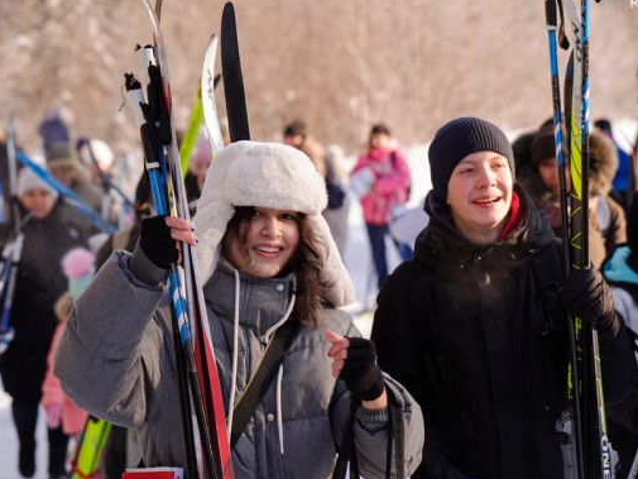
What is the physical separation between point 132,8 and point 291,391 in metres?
68.8

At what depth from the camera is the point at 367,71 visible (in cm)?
5780

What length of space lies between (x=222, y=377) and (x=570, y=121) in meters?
1.36

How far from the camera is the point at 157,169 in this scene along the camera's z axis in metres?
5.77

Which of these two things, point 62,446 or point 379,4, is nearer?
point 62,446

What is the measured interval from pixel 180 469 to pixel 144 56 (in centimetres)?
91

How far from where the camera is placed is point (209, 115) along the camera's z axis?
749 cm

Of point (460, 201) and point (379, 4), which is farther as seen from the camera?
point (379, 4)

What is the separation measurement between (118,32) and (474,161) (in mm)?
70843

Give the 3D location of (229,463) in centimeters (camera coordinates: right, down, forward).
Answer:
(-19, 48, 565)

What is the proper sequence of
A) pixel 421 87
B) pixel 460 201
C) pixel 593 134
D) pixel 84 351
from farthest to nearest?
pixel 421 87 → pixel 593 134 → pixel 460 201 → pixel 84 351

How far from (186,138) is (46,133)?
86.1 ft

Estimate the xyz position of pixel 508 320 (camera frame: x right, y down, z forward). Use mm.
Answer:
(467, 199, 6510)

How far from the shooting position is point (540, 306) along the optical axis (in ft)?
21.6

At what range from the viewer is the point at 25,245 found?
1353 centimetres

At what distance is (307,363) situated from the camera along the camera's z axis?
5.92 metres

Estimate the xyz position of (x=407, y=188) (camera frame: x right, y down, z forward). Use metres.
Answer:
(0.82, -0.47, 24.46)

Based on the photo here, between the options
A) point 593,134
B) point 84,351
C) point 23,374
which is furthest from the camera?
point 23,374

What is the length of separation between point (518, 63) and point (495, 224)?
5601 cm

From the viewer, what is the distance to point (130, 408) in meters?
5.70

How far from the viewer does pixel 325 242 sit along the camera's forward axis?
242 inches

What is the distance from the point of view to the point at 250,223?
6002 mm

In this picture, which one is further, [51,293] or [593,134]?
[51,293]
